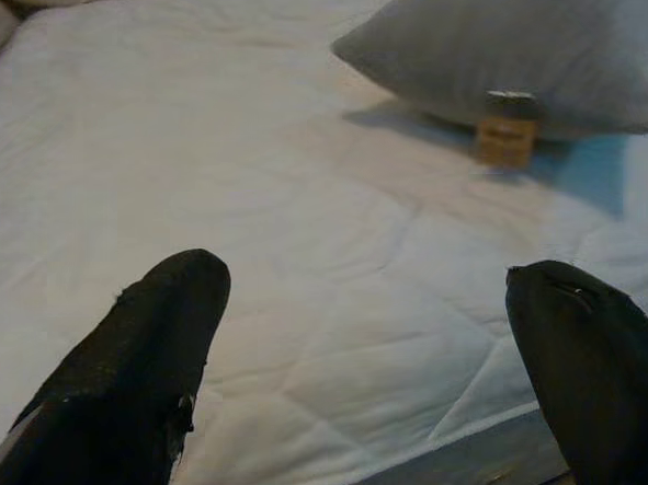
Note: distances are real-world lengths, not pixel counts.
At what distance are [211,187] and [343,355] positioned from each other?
0.730ft

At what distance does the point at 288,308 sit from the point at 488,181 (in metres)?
0.220

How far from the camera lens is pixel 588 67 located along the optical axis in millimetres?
308

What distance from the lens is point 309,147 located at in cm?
48.1

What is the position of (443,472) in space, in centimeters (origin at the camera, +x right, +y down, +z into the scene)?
(10.2, 19.6, 37.5)

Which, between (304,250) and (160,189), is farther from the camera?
(160,189)

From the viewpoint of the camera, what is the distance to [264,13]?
0.846 metres

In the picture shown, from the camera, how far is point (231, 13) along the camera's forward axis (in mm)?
867

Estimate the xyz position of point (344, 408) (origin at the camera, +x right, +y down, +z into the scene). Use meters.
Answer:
(0.015, 0.120, 0.320)

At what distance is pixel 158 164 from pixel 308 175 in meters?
0.172

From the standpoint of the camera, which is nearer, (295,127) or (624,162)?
(624,162)

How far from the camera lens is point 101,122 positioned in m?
0.583

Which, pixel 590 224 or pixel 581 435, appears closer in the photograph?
pixel 581 435

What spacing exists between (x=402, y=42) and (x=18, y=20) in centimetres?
92.3

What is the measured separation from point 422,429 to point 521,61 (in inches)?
10.97

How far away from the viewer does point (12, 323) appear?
34.8cm

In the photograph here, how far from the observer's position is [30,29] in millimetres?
934

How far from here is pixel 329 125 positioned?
1.674ft

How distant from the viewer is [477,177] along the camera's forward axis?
416 millimetres

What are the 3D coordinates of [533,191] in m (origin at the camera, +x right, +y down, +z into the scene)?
(0.189, -0.046, 0.399)

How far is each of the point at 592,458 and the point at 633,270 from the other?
1.145 ft

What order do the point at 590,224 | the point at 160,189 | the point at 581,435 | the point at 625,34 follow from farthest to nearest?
the point at 160,189
the point at 590,224
the point at 625,34
the point at 581,435

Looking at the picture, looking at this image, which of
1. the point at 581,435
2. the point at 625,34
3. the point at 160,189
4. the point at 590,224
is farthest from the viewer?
the point at 160,189
